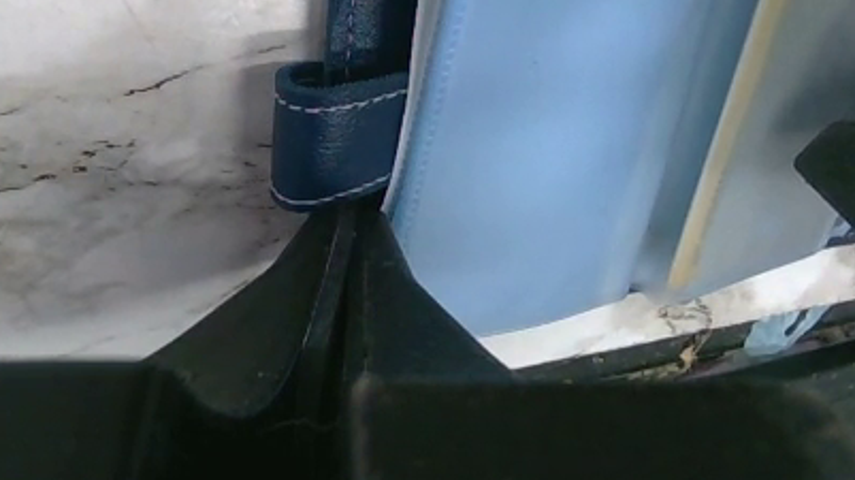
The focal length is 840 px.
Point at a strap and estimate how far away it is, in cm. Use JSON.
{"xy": [337, 135], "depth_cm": 13.2}
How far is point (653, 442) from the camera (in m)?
0.03
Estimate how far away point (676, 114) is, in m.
0.17
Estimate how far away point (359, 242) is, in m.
0.12
